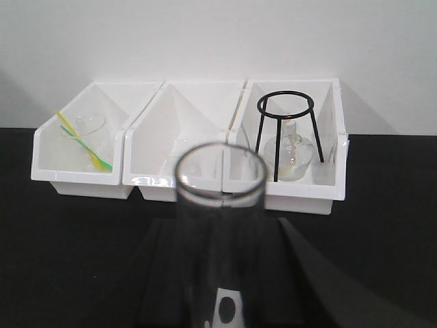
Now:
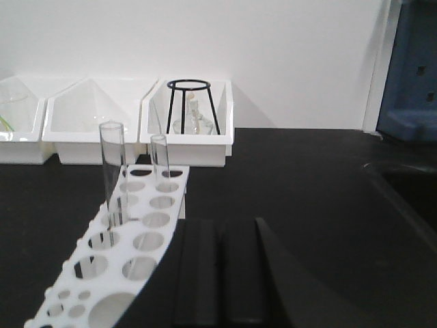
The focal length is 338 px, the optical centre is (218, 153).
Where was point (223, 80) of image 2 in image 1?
[328, 80]
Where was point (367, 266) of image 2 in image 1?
out of view
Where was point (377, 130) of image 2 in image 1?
out of view
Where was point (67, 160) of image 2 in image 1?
[150, 196]
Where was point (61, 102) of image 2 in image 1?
[139, 133]
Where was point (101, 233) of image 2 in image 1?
out of view
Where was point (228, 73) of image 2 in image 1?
[336, 71]
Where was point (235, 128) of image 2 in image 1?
hidden
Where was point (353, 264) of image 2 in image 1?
out of view
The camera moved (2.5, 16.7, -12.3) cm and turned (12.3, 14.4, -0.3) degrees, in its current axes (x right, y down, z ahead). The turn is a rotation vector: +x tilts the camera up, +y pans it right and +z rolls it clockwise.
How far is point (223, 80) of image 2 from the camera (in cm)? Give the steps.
Same point in image 1: (328, 80)
Lens distortion: small
With the camera's turn undone = (328, 80) rotated by (-12.3, -14.4, 0.3) degrees = (238, 156)
Parallax in y = 156 - 80 = 76 px
Pixels from centre = 156 - 153 = 3 px
Depth = (focal length * move down - pixels from centre * move ahead) / parallax = (338 * 16.7 - 3 * (-12.3)) / 76 = (5644.6 - (-36.9)) / 76 = 5681.5 / 76 = 74.8 cm
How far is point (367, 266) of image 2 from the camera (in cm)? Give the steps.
Same point in image 1: out of view, so can't triangulate
Estimated depth ~ 37.9 cm
